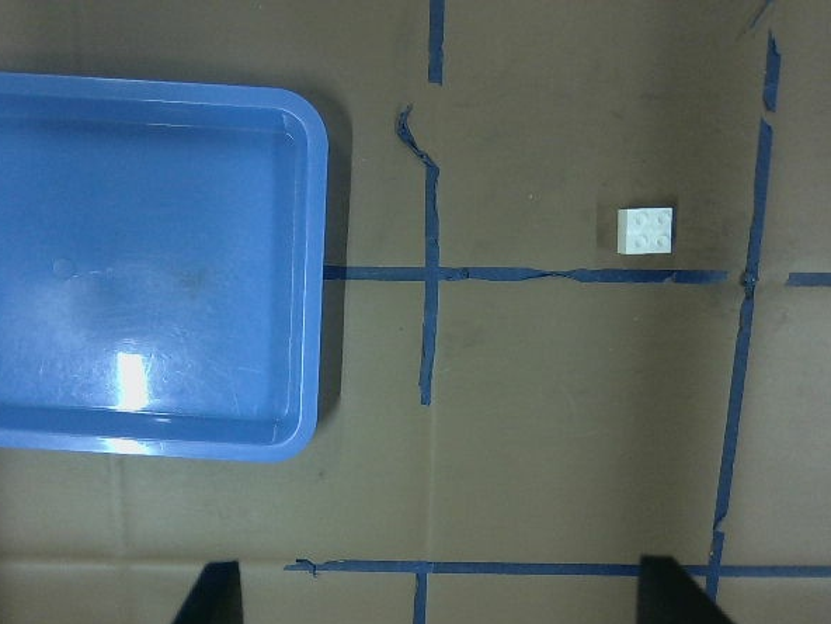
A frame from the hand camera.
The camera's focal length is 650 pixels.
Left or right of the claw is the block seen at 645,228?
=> The block seen at 645,228? right.
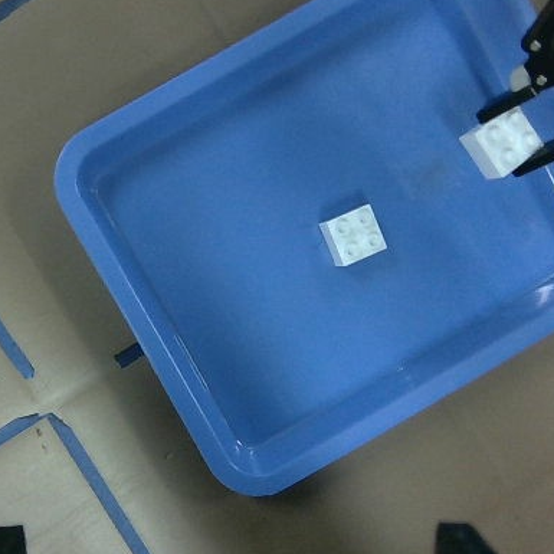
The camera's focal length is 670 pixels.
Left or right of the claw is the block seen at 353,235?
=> The block seen at 353,235? right.
